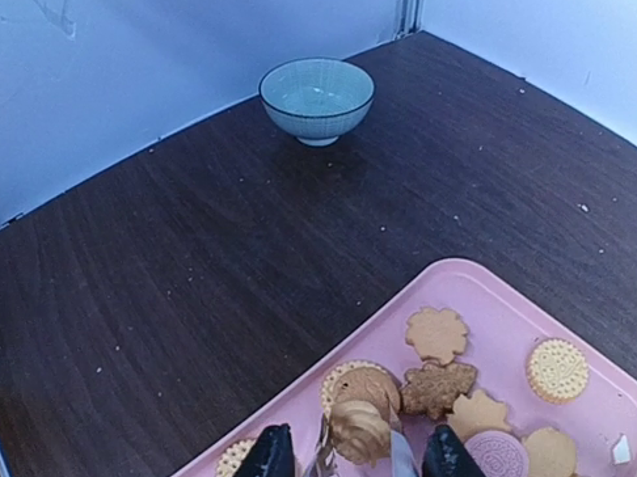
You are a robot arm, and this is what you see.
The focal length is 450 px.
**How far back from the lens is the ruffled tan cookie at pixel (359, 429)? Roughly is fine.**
Approximately 0.22m

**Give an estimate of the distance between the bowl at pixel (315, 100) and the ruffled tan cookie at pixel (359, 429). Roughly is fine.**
Approximately 0.34m

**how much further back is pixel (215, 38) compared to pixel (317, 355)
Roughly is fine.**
Approximately 0.18m

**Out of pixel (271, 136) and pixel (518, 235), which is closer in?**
Pixel (518, 235)

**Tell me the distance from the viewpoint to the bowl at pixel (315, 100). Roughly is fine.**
Approximately 0.45m

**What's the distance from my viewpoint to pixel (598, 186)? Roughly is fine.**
Approximately 0.41m

